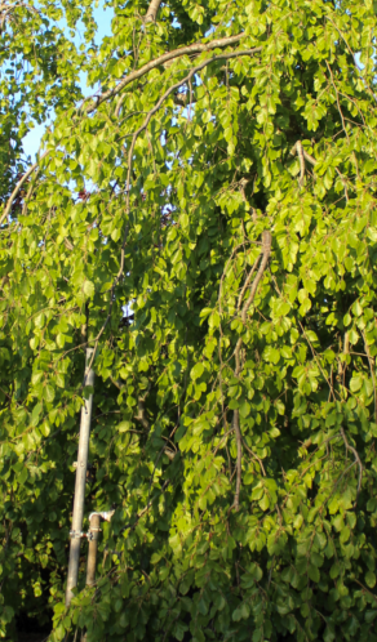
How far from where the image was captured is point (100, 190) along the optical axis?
3878 millimetres

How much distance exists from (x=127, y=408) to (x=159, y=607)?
0.99 m

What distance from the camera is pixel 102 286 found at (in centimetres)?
378

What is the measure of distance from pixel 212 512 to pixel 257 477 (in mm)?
225

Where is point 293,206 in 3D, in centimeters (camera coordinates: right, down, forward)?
(41, -44, 374)

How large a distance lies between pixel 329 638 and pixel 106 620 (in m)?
0.89

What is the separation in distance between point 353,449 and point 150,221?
1191 millimetres

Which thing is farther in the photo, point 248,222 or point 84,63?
point 84,63

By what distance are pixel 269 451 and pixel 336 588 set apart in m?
0.58

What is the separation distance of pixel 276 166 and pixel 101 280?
94 cm

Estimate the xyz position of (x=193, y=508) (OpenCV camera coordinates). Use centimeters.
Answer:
(2, 75, 392)

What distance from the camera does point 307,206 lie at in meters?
3.70

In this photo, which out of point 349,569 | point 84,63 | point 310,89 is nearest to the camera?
point 349,569

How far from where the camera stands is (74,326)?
12.5 feet

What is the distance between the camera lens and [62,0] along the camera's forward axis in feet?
21.9

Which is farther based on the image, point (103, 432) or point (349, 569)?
point (103, 432)

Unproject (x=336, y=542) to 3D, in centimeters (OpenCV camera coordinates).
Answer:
(57, 85, 372)

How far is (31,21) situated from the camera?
6.56 m

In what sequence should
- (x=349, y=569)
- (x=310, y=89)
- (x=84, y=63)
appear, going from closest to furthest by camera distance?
(x=349, y=569) → (x=310, y=89) → (x=84, y=63)

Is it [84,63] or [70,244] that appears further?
[84,63]

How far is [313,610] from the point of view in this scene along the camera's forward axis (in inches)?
147

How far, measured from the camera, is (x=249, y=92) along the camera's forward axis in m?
4.03

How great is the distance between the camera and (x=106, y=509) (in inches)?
186
